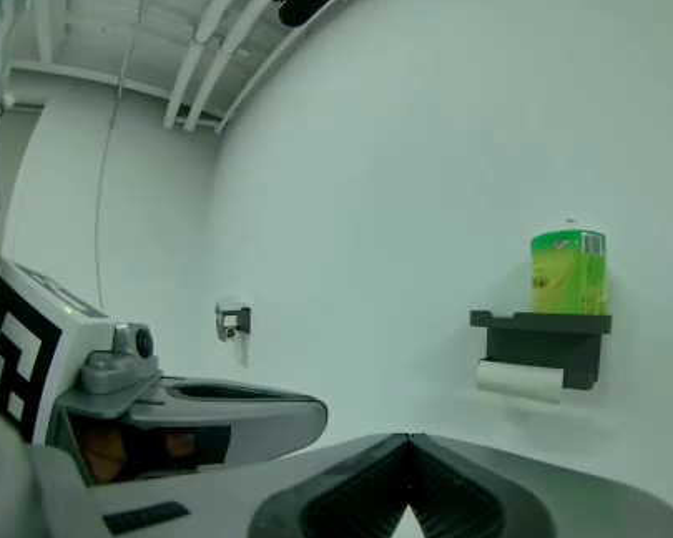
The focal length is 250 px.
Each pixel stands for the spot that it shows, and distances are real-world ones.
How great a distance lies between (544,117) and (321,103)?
74.0cm

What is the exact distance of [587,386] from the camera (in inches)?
6.30

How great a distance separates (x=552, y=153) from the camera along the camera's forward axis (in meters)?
0.280

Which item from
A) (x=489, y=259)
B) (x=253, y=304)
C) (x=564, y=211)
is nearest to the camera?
(x=564, y=211)

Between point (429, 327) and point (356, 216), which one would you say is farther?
point (356, 216)

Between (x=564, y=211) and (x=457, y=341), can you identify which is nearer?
(x=564, y=211)

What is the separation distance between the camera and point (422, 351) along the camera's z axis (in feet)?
1.356

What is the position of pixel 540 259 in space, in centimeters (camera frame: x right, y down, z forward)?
(22.7, -1.9, 22.6)

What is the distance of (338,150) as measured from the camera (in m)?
0.706

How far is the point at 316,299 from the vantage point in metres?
0.687

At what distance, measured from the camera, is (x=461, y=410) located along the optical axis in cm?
33.6

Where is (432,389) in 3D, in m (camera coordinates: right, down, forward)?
(0.163, 0.212, 0.386)

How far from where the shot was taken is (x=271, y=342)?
0.877m

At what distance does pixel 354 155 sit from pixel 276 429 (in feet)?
2.126

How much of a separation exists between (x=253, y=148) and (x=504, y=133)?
1281 millimetres

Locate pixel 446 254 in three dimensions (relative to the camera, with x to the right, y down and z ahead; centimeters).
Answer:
(18.4, -2.8, 40.4)

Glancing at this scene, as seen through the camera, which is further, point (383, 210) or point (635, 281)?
point (383, 210)

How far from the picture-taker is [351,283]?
0.584m

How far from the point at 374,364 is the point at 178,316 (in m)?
1.821

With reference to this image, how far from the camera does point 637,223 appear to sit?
0.179 meters

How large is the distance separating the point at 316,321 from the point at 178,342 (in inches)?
63.43

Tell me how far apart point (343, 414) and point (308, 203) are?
59.9cm

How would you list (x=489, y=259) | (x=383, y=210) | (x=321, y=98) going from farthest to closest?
(x=321, y=98), (x=383, y=210), (x=489, y=259)
